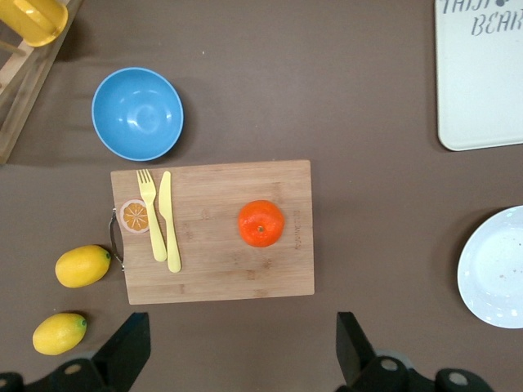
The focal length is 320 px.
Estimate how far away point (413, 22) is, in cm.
49.7
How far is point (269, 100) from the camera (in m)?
0.51
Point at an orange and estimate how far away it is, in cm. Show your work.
Pixel: (260, 218)
Edges: (261, 200), (261, 247)
Size in the image = 247 - 200 = 47 px
Physical size ≈ 7.2 cm
Distance = focal length · physical size / size in the image = 320 · 7.2 / 47 = 49.0 cm
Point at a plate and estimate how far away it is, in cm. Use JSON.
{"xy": [491, 260], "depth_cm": 56.3}
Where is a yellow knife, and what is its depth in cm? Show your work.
Pixel: (164, 198)
Edges: (162, 174), (174, 272)
Size in the image = √((174 - 162)² + (272 - 174)²) = 99 px
Physical size ≈ 16.7 cm
Distance = focal length · physical size / size in the image = 320 · 16.7 / 99 = 54.0 cm
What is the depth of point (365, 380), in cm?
9.6
